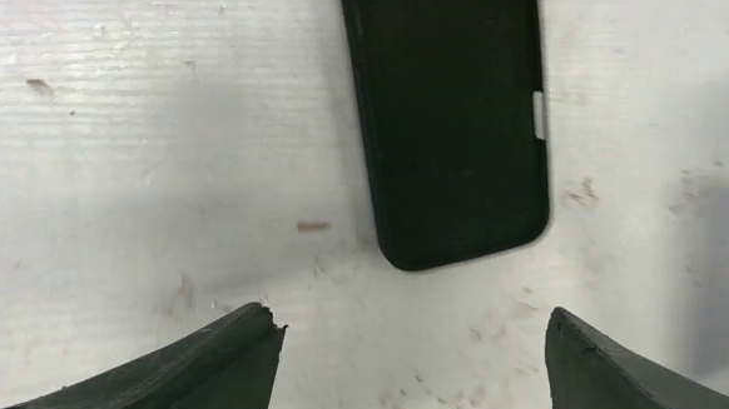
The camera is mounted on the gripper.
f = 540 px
### Range to the black phone case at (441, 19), in m?
0.202 metres

### pointing line of jaws within 0.011 metres of the black phone case
no

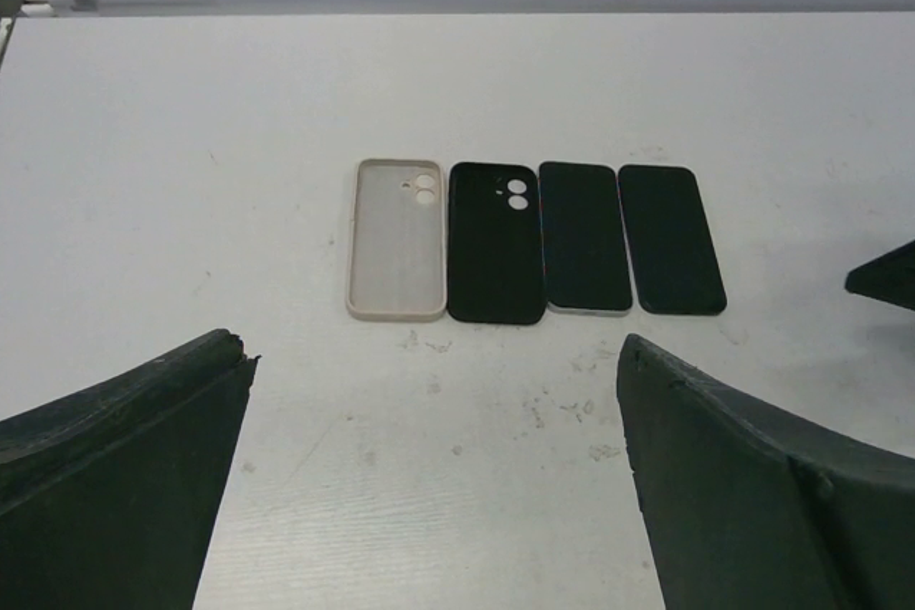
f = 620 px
### Range to the phone case at (395, 279), in m?
0.485 metres

